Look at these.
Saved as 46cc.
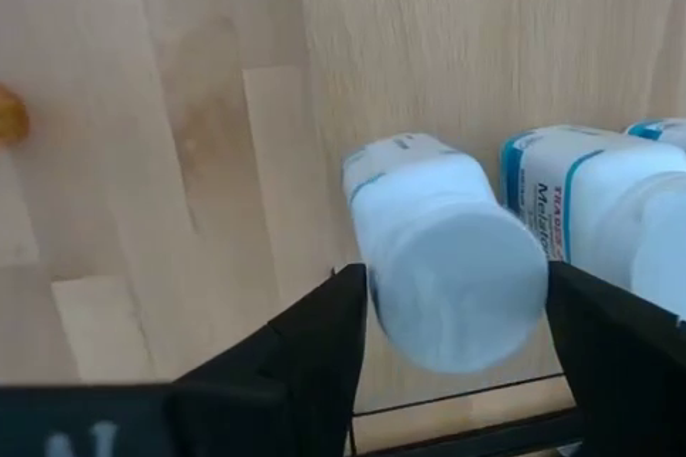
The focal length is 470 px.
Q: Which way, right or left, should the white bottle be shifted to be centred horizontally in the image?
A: left
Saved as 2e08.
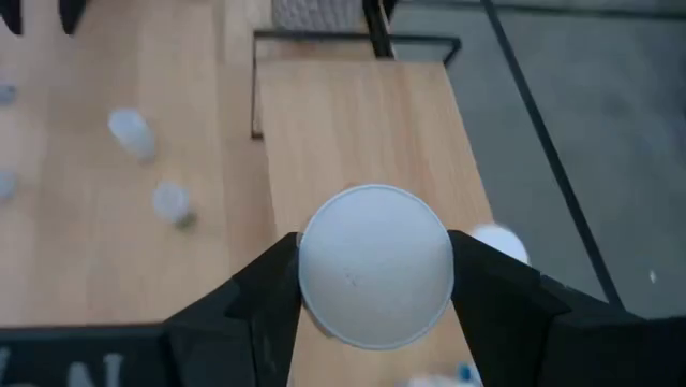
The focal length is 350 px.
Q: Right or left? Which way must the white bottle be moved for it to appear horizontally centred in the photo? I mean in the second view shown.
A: right
